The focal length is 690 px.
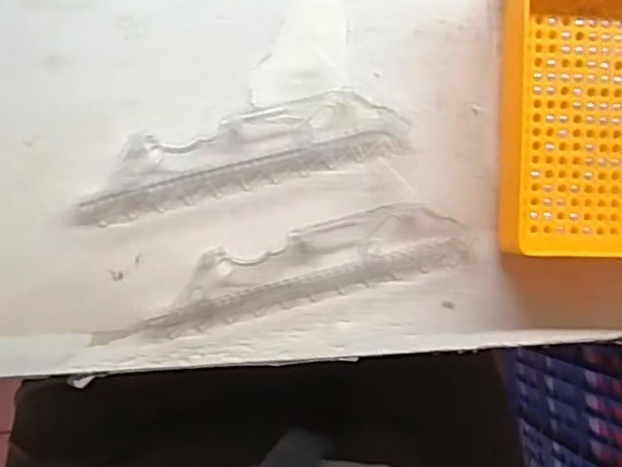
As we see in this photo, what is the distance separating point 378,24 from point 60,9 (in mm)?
159

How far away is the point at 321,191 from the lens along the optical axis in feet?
1.16

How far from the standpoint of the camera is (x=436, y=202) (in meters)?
0.36

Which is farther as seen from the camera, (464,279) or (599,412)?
(599,412)

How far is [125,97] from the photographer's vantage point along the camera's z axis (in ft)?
1.14

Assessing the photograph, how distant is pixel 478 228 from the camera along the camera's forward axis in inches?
14.16

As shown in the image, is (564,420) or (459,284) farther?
(564,420)

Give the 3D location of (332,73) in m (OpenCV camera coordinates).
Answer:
(0.011, -0.081, 0.358)

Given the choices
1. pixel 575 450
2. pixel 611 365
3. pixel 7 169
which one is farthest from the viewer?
pixel 575 450

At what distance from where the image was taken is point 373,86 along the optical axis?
359 mm

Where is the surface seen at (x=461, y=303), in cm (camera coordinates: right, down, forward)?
(7.9, 3.7, 36.0)

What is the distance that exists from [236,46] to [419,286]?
0.15m

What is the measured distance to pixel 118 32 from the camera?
1.139 ft

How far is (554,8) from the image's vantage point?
360 millimetres

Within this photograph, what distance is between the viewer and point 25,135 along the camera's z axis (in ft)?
1.13

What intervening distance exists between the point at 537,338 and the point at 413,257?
8.0 centimetres

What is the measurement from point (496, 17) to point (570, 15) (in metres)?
0.04

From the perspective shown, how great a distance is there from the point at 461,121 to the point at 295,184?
0.09 m

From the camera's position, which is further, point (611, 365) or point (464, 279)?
point (611, 365)

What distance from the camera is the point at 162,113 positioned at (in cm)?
34.8

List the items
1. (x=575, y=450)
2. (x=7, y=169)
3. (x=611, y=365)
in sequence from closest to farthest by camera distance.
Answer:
(x=7, y=169) < (x=611, y=365) < (x=575, y=450)

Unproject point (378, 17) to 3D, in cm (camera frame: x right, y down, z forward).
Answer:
(3.5, -11.0, 36.1)

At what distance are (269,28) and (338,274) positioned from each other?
0.13m
